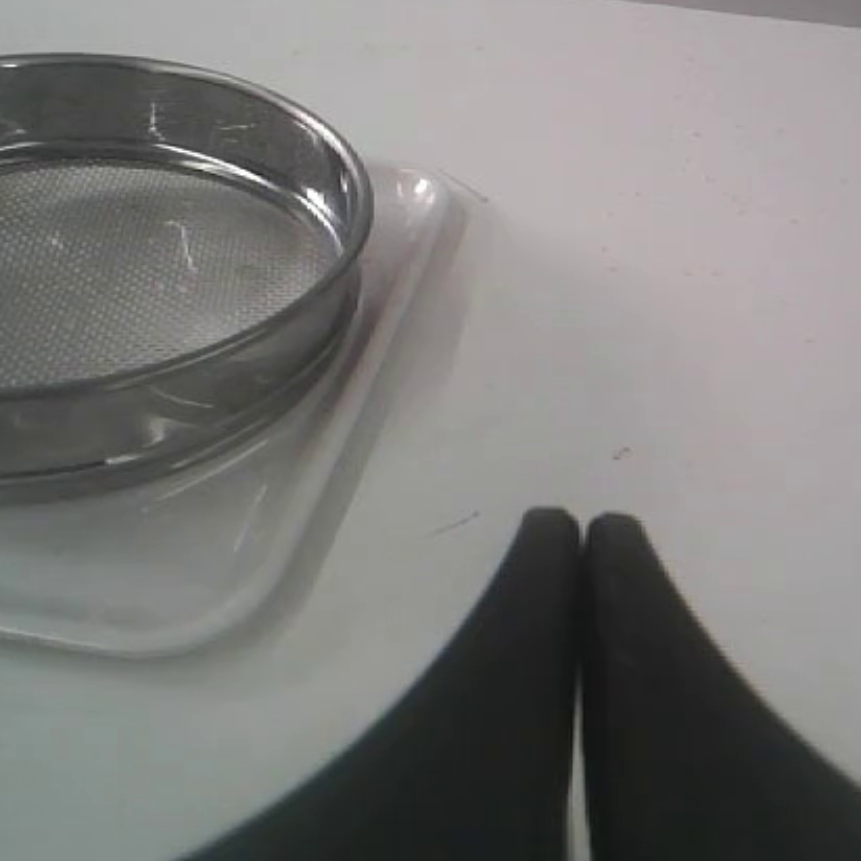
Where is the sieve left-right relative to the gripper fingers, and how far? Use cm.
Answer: Left: 17.1 centimetres
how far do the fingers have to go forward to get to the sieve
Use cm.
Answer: 29.7 centimetres
